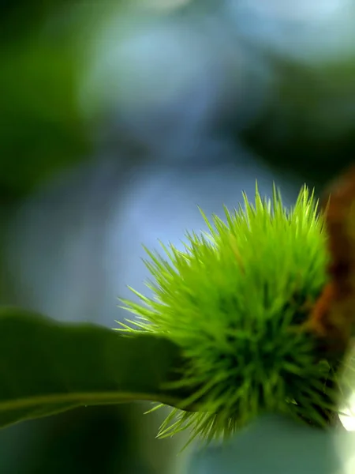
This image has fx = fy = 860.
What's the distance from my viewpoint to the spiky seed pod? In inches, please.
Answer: 7.5 inches
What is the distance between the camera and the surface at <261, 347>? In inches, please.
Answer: 7.5 inches
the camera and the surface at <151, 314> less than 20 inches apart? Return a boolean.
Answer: true
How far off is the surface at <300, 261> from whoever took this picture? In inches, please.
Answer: 7.6 inches
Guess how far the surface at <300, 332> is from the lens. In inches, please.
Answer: 7.2 inches
